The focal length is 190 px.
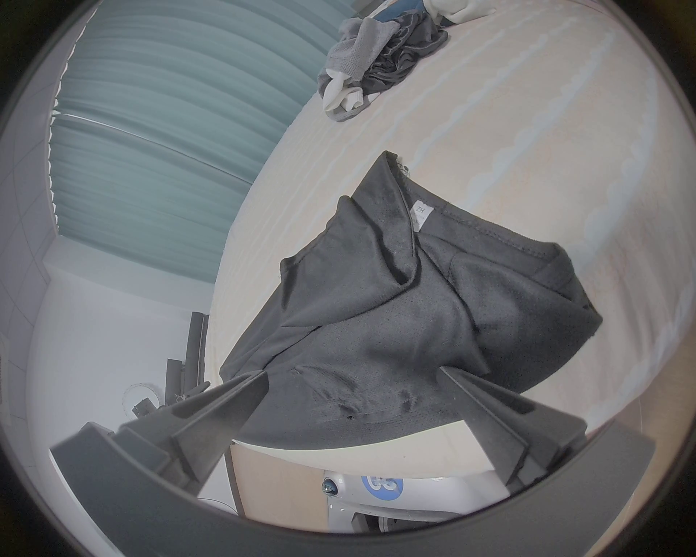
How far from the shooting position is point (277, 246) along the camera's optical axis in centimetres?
34.8

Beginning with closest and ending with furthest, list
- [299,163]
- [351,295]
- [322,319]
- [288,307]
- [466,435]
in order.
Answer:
[466,435] < [351,295] < [322,319] < [288,307] < [299,163]

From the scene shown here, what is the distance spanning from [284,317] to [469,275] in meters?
0.201

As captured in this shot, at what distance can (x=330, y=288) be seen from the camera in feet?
0.573

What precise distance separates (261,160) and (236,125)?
1.180 feet

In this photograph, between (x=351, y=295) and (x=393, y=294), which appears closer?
(x=393, y=294)

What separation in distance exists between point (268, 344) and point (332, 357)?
136mm

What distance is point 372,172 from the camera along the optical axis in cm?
17.0

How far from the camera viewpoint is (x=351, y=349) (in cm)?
14.1

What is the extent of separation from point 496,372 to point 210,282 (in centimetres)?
301.0

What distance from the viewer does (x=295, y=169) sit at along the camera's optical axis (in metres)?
0.427

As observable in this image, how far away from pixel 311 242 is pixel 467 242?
173 mm

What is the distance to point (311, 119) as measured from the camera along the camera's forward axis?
21.06 inches

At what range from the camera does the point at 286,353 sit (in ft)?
0.688

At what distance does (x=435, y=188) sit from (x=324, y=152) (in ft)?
0.907

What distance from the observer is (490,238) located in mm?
95

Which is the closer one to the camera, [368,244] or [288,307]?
[368,244]

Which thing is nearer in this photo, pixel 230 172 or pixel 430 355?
pixel 430 355

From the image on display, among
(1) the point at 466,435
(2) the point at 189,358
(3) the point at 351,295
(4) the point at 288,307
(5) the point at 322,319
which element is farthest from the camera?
(2) the point at 189,358

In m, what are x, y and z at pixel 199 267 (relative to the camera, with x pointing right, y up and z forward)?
(-1.901, 0.145, 2.035)

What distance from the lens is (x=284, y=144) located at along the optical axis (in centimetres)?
76.1

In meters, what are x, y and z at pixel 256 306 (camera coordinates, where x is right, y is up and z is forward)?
(-0.183, -0.054, 0.353)

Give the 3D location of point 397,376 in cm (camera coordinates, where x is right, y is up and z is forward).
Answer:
(3.2, -6.1, 10.8)
